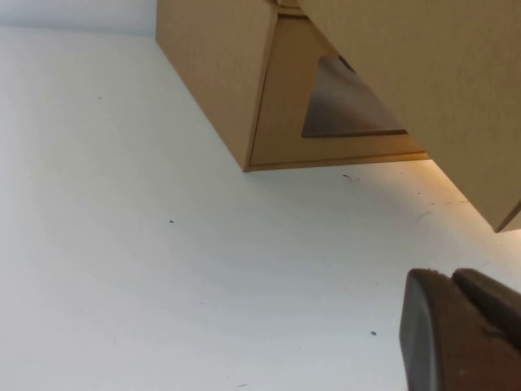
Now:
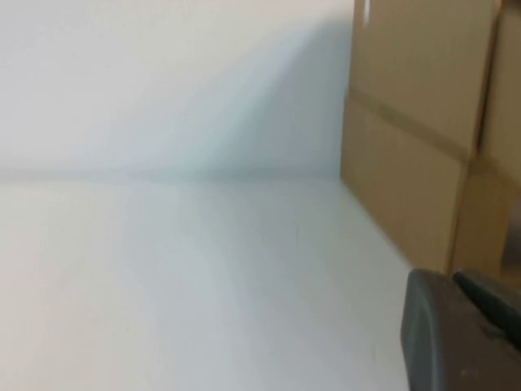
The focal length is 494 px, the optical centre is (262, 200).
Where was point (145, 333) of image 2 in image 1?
out of view
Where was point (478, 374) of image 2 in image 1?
on the gripper
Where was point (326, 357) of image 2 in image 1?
[124, 218]
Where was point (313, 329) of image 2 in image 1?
[111, 191]
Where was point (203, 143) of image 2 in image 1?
out of view
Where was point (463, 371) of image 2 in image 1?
on the gripper
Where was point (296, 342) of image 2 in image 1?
[91, 205]
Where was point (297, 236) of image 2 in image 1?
[102, 95]
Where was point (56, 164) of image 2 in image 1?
out of view
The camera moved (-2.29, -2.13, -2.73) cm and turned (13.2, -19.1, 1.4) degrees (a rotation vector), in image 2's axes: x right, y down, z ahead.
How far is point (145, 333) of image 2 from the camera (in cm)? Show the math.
Same point in image 1: out of view, so can't triangulate
Depth ≈ 35.1 cm
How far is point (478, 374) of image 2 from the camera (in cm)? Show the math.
Same point in image 1: it moves with the camera, so can't triangulate
Depth ≈ 7.6 cm
